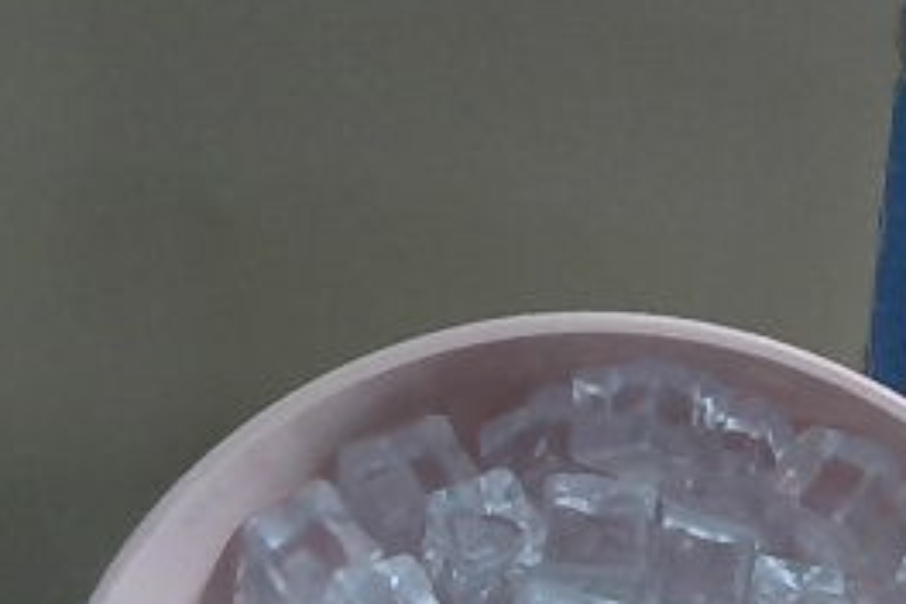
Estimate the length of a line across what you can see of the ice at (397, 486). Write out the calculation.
Actual size ≈ 2.4 cm
Opposite edges: (359, 512), (459, 446)
Size in pixels = √((459 - 359)² + (512 - 446)²) = 120 px
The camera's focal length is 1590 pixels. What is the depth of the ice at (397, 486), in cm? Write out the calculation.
Depth = focal length · actual size / size in pixels = 1590 · 2.4 / 120 = 31.8 cm
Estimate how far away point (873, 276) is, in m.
0.360
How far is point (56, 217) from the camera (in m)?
0.372
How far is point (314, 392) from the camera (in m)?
0.269
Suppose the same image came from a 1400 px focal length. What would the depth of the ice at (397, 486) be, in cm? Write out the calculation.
Depth = focal length · actual size / size in pixels = 1400 · 2.4 / 120 = 28.0 cm
